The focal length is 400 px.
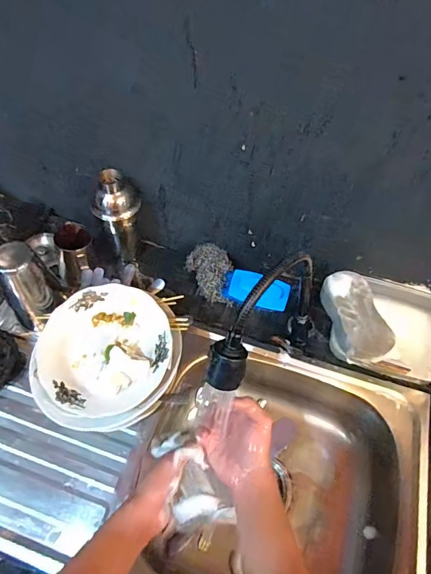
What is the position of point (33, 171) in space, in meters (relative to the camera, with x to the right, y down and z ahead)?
(-0.357, -0.228, 0.774)

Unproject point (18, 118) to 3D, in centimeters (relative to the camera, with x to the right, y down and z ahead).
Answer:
(-35.3, -30.3, 70.4)

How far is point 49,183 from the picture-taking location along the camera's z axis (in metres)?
0.794

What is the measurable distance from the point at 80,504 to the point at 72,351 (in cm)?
21.1

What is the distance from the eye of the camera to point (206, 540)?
0.653 m

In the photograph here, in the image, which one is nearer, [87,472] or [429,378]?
[87,472]

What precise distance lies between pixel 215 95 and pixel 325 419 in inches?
22.73

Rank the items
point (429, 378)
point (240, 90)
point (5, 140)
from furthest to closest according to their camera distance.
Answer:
point (5, 140)
point (429, 378)
point (240, 90)

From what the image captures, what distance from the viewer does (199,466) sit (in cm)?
52.8

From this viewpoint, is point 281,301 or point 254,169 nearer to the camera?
point 254,169

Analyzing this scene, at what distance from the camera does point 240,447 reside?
1.718ft

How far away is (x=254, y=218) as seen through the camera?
0.674m

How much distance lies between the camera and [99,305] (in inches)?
23.44

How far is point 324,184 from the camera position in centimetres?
56.8

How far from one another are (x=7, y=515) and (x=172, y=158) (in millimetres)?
576

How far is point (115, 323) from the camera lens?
1.952 feet

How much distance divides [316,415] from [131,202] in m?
0.510

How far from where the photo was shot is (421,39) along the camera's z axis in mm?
411

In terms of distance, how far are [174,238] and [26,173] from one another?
31.9 cm

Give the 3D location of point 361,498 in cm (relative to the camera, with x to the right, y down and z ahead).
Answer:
(23.7, 34.3, 66.3)

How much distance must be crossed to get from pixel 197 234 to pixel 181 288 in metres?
0.109

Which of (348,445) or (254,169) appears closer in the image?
(254,169)

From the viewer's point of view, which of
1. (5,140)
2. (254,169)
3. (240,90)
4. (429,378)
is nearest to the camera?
(240,90)
